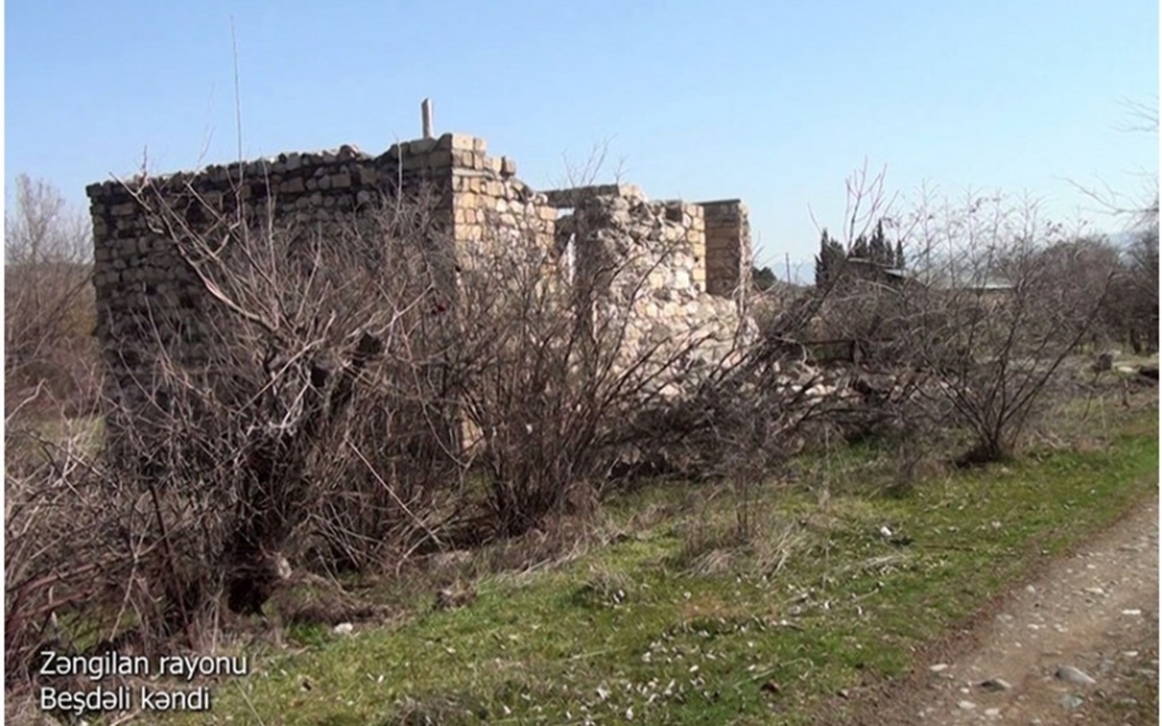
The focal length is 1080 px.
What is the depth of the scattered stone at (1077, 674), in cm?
482.4
